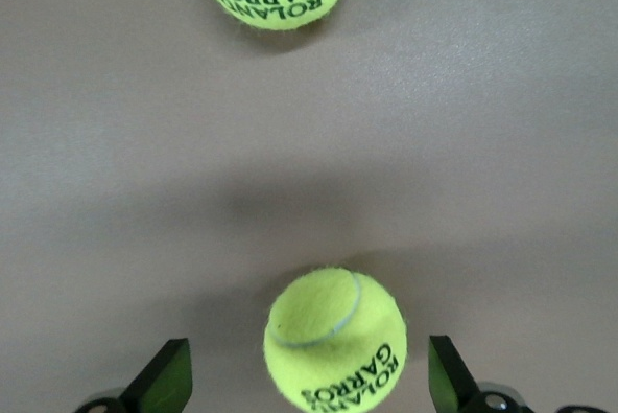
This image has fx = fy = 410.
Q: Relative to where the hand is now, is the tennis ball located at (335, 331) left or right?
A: Looks like right.
